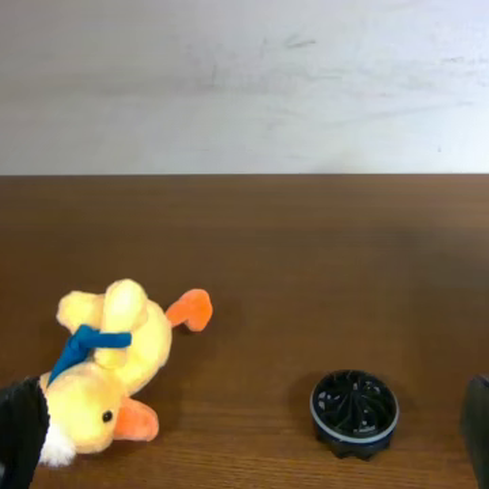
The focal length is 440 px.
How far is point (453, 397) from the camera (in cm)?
29.3
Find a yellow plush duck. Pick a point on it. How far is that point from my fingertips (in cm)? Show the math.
Where the fingertips would meet: at (253, 401), depth ≈ 9.5 cm
Yellow plush duck: at (117, 323), depth ≈ 27.6 cm
Ahead = object depth - fingertip depth = 27.6 - 9.5 = 18.1 cm
Right of the fingertips ≈ -8.7 cm
Down from the fingertips ≈ 1.5 cm
Total distance = sqrt(ahead^2 + right^2 + down^2) = sqrt(18.1^2 + (-8.7)^2 + 1.5^2) = 20.1 cm
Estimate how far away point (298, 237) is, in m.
0.479
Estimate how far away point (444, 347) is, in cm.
33.1
